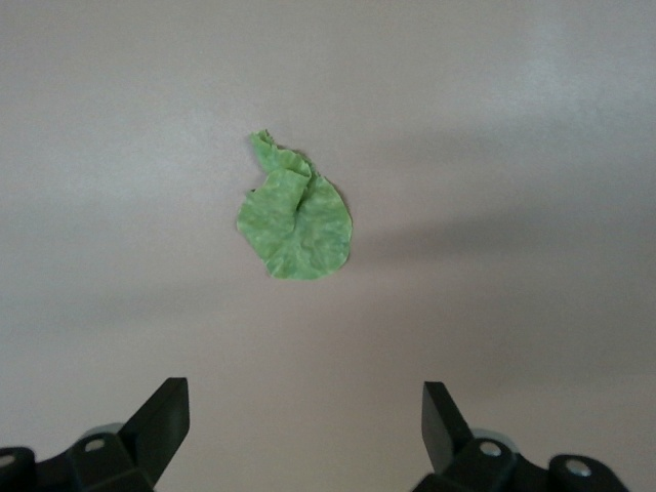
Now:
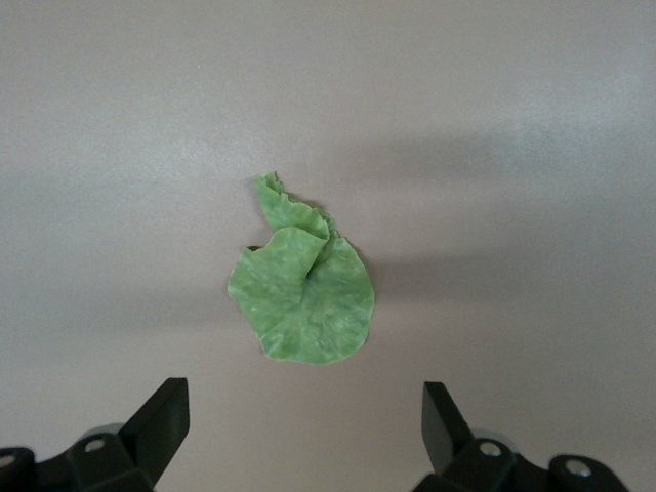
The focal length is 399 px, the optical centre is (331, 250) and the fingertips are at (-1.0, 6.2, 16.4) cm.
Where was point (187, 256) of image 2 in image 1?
[203, 202]
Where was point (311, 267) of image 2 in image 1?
[299, 201]
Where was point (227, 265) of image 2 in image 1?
[234, 206]
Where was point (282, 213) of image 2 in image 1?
[273, 160]
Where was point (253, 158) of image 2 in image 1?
[248, 120]
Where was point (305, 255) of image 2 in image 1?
[293, 191]
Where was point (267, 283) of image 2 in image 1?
[266, 217]
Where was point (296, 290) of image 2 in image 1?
[289, 220]
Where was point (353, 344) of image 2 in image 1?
[337, 262]
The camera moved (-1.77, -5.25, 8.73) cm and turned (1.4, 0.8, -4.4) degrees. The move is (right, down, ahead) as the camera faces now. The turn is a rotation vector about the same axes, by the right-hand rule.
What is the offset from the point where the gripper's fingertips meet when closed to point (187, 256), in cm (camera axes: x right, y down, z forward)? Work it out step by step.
Match in image 1: (203, 202)
Lens distortion: small
Corrected for the turn = (203, 202) rotated by (-1.4, -0.8, 4.4) degrees = (201, 202)
Shift in y = 202 - 256 = -54 px
Pixels from centre = 202 - 250 = -48 px
Depth = (focal length · move down - pixels from centre · move ahead) / shift = (399 · (-5.25) - (-48) · 8.73) / (-54) = (-2094.75 - (-419.04)) / (-54) = -1675.71 / (-54) = 31.0 cm
Right of the camera = (x - centre x) · depth / focal length = (187 - 331) · 31.0 / 399 = -11.2 cm
Down from the camera = (y - centre y) · depth / focal length = (256 - 250) · 31.0 / 399 = 0.5 cm
From the fingertips = (right, down, depth) - fingertips = (-11.2, 0.5, 31.0) - (-1.0, 6.2, 16.4) = (-10.2, -5.7, 14.6) cm
Would the fingertips close on that exact spot? no
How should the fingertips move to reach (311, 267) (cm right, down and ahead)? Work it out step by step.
Match in image 1: (299, 201)
Lens distortion: small
Corrected for the turn = (299, 201) rotated by (-1.4, -0.8, 4.4) degrees = (297, 208)
Shift in y = 208 - 267 = -59 px
Pixels from centre = 208 - 250 = -42 px
Depth = (focal length · move down - pixels from centre · move ahead) / shift = (399 · (-5.25) - (-42) · 8.73) / (-59) = (-2094.75 - (-366.66)) / (-59) = -1728.09 / (-59) = 29.3 cm
Right of the camera = (x - centre x) · depth / focal length = (311 - 331) · 29.3 / 399 = -1.5 cm
Down from the camera = (y - centre y) · depth / focal length = (267 - 250) · 29.3 / 399 = 1.2 cm
From the fingertips = (right, down, depth) - fingertips = (-1.5, 1.2, 29.3) - (-1.0, 6.2, 16.4) = (-0.5, -5.0, 12.9) cm
Would the fingertips close on that exact spot? no
